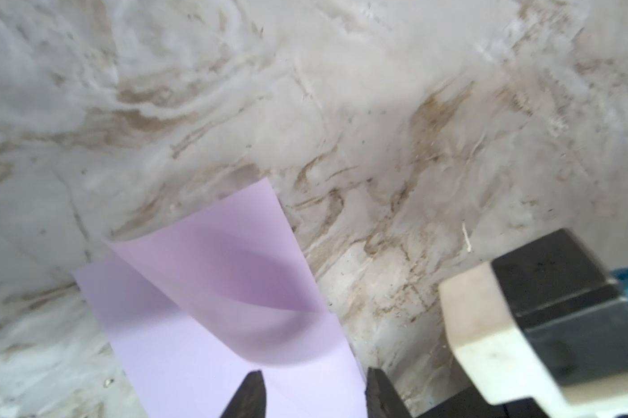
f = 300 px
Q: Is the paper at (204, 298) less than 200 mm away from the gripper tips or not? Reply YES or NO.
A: YES
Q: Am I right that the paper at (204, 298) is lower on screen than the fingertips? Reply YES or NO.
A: NO
